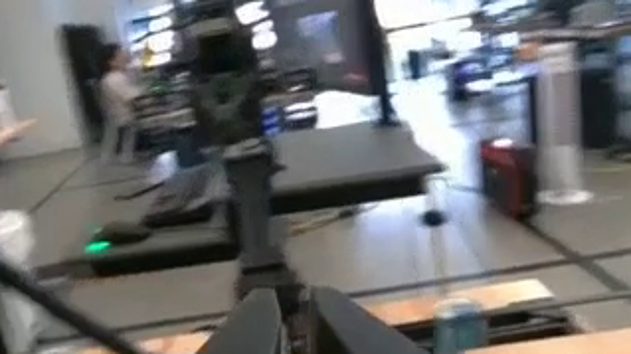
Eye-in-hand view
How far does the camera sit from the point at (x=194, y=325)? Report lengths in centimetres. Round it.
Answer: 287 centimetres.
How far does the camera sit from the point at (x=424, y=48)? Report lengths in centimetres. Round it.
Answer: 543 centimetres.
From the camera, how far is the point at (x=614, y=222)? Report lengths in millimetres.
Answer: 3442 millimetres.
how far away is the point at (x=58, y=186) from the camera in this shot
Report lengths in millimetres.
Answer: 4801 millimetres.
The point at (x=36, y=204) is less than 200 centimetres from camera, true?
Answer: No.
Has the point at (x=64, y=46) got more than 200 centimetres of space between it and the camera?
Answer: Yes.
